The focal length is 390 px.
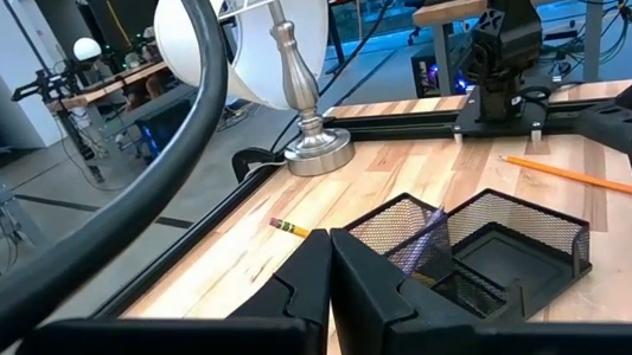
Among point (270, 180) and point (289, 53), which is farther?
point (270, 180)

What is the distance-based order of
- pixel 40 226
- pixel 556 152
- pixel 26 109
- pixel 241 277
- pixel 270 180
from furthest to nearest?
pixel 26 109 > pixel 40 226 > pixel 270 180 > pixel 556 152 > pixel 241 277

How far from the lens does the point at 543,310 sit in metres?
0.33

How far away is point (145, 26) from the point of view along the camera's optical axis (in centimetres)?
369.2

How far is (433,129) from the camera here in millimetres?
663

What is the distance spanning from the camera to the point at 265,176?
715 mm

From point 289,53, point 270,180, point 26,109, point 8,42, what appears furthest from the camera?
point 26,109

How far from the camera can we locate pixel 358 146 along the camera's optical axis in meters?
0.73

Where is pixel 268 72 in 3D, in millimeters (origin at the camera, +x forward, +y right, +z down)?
(688, -86, -188)

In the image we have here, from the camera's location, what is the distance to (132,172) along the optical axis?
3623mm

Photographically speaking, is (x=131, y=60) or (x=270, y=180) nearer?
(x=270, y=180)

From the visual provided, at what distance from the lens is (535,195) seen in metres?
0.47

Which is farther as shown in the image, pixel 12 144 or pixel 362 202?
pixel 12 144

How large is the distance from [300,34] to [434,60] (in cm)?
206.3

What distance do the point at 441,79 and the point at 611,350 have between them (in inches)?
84.22

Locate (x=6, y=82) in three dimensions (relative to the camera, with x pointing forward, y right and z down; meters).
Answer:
(4.164, -3.535, -1.092)

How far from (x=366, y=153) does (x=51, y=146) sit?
5418mm

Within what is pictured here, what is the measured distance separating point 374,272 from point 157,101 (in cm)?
383.8

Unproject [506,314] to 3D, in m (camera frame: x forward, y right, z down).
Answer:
(0.308, 0.150, 0.108)

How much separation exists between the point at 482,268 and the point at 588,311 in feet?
0.30

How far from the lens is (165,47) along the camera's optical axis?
24.64 inches

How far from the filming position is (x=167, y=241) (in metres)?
2.40

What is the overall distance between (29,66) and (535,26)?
5208mm
